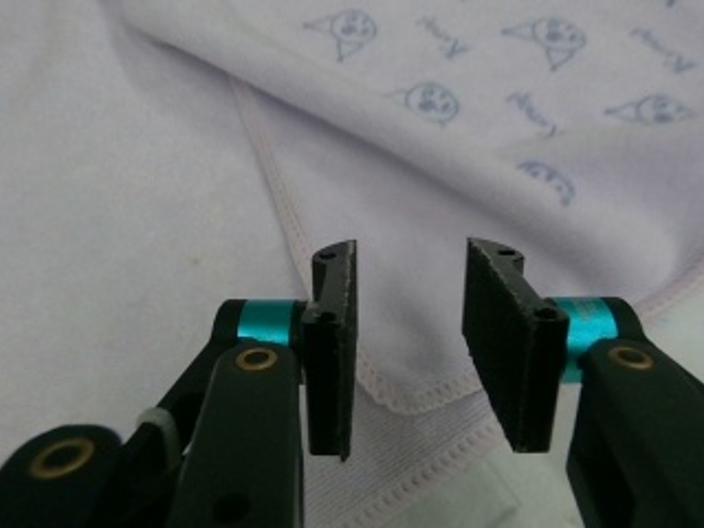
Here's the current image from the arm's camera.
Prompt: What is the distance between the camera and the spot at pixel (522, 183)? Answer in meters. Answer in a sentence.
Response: Along the camera's viewing axis, the spot at pixel (522, 183) is 0.161 m out.

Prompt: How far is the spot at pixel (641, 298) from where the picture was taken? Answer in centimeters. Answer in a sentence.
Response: The spot at pixel (641, 298) lies at roughly 14.3 cm from the camera.

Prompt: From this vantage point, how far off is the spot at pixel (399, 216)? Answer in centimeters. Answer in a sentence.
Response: Along the camera's viewing axis, the spot at pixel (399, 216) is 17.2 cm out.

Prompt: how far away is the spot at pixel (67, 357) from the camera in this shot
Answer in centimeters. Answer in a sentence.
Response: The spot at pixel (67, 357) is at a depth of 15.4 cm.

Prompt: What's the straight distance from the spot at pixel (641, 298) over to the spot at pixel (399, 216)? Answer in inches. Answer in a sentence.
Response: From the spot at pixel (641, 298) to the spot at pixel (399, 216) it is 3.2 in.

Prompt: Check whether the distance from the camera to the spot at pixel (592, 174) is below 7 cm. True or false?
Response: False

